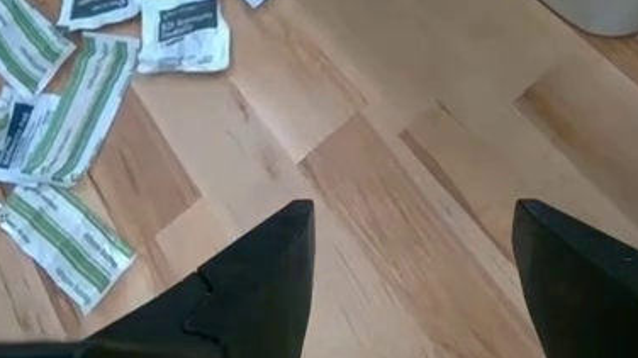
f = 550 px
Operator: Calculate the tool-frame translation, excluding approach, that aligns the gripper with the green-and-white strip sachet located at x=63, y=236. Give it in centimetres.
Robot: left: 16.1; down: 8.9
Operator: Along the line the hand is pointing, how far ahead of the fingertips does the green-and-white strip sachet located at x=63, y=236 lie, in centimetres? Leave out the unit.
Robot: 13.5
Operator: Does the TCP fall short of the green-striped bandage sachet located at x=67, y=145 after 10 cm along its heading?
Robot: Yes.
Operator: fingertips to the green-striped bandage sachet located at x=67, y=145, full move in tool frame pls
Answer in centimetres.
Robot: left: 16.8; down: 5.3; forward: 16.7
